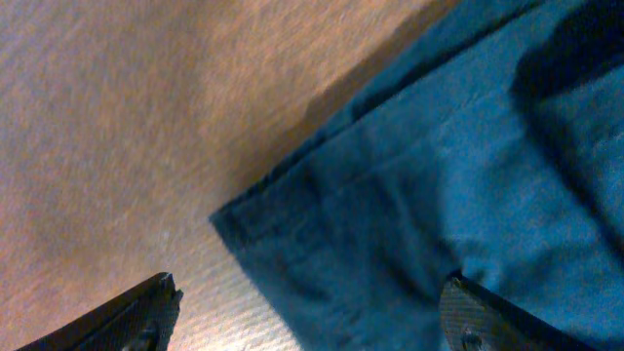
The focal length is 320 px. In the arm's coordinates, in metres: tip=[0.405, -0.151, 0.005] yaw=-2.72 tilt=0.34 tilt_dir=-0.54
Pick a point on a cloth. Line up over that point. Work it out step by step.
Cloth: pixel (455, 175)
Going straight down, the gripper lands at: (318, 267)
Offset right in the image ~ 0.042 m
Offset up in the image ~ 0.034 m
Image right, in the arm's axes = (cos(yaw), sin(yaw)) = (cos(-2.72), sin(-2.72)) = (-0.912, -0.409)
Image up, in the arm's axes = (-sin(yaw), cos(yaw)) = (0.409, -0.912)
Move = offset right * image right + offset up * image up = 0.042 * (-0.912, -0.409) + 0.034 * (0.409, -0.912) = (-0.024, -0.048) m
Target = tip + move = (0.405, -0.151) + (-0.024, -0.048) = (0.381, -0.199) m
Distance to move = sqrt((-0.024)**2 + (-0.048)**2) = 0.054 m
Lined up to begin with (within 0.02 m)? 0.054 >= 0.02, so no
